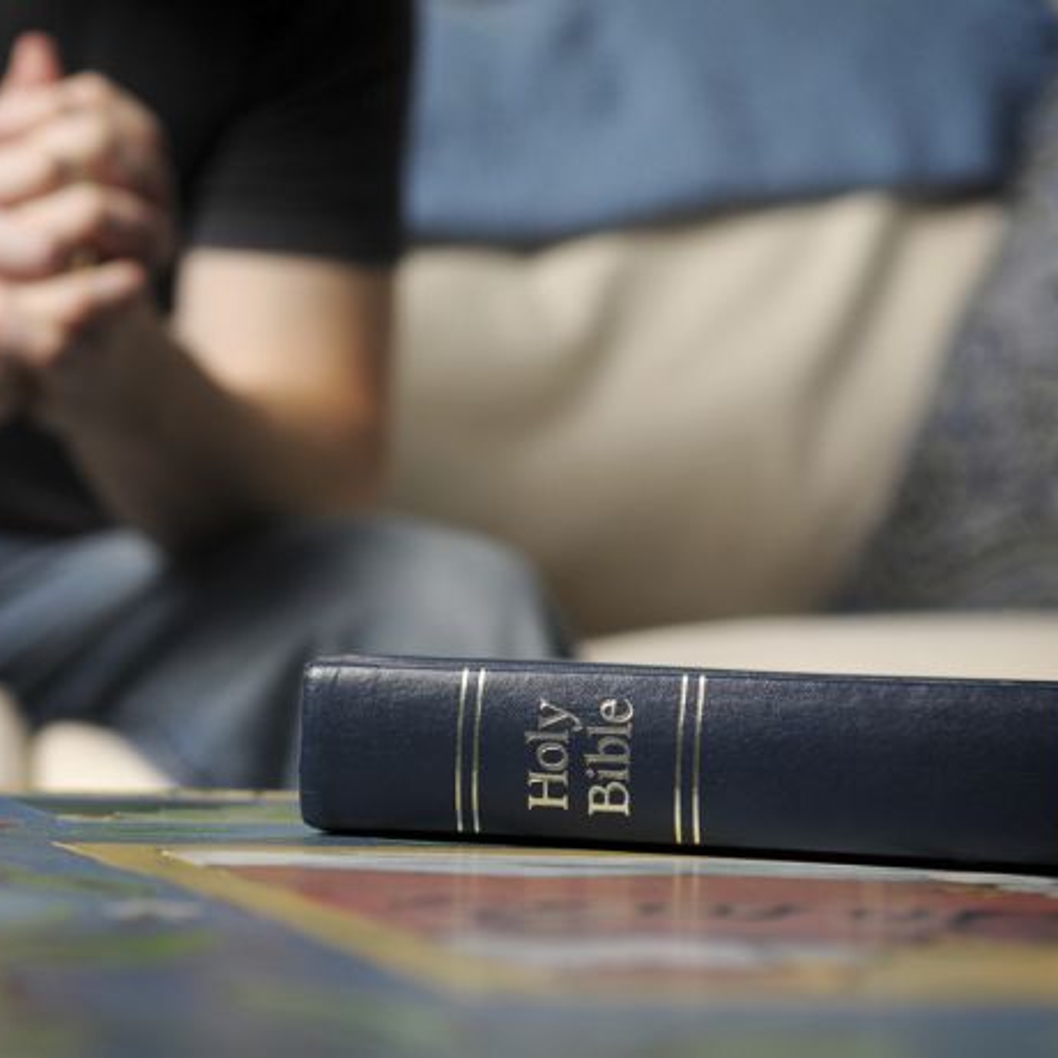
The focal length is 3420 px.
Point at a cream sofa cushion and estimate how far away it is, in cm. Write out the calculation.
Pixel: (684, 396)
Opposite edges: (394, 470), (951, 332)
Span in pixels = √((951 − 394)² + (470 − 332)²) = 574 px
Physical span ≈ 36.0 cm
Depth = focal length × physical span / span in pixels = 3420 × 36.0 / 574 = 214.5 cm
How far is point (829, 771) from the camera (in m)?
1.059
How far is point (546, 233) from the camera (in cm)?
214.2
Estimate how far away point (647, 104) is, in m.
2.141
